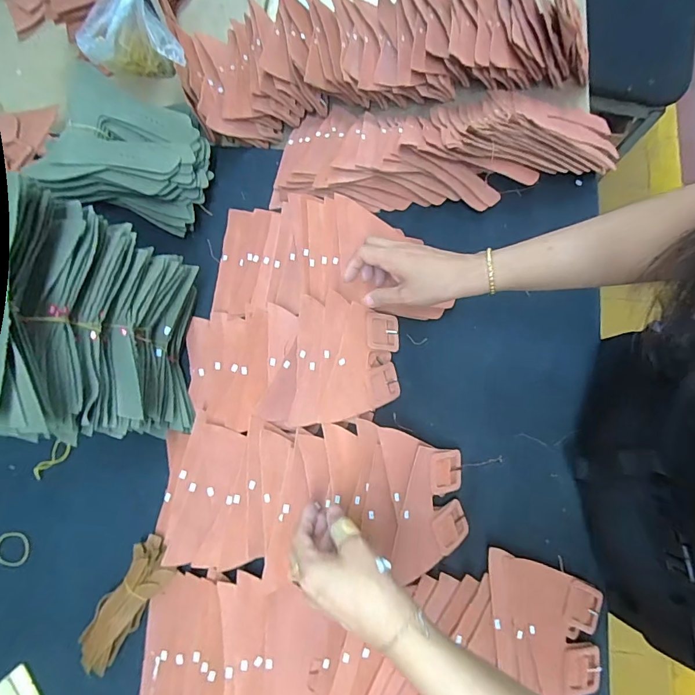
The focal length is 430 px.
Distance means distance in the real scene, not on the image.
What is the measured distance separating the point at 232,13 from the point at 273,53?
0.749 ft

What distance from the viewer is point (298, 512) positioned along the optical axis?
1.506ft

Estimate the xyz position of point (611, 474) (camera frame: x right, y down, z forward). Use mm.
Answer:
(251, 121, 406)

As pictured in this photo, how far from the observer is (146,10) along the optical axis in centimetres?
49.4

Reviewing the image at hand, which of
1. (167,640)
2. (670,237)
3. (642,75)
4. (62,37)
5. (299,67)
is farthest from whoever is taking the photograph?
(642,75)

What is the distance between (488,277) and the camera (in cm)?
41.0

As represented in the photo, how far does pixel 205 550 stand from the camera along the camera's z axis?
1.513ft

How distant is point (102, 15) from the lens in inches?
20.23

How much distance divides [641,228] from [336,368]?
0.32 metres

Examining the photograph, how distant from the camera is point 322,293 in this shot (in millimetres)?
542

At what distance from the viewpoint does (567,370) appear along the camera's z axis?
528 mm

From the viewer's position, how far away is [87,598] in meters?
0.52

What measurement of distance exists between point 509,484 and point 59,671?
0.57 m

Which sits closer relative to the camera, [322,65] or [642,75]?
[322,65]

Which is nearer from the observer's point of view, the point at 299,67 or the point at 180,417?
the point at 180,417

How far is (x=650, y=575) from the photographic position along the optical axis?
38.5 centimetres

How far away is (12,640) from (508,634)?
1.837 feet

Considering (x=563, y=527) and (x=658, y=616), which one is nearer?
(x=658, y=616)

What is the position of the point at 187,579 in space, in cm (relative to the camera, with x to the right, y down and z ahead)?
(-18.2, 26.4, 48.7)

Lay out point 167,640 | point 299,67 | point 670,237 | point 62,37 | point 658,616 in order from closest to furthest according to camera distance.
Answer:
point 670,237, point 658,616, point 167,640, point 299,67, point 62,37

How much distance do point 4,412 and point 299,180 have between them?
1.392 feet

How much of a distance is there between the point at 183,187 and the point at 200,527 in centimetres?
40.8

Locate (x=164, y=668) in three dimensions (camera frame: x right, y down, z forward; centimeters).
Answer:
(-20.2, 35.3, 47.0)
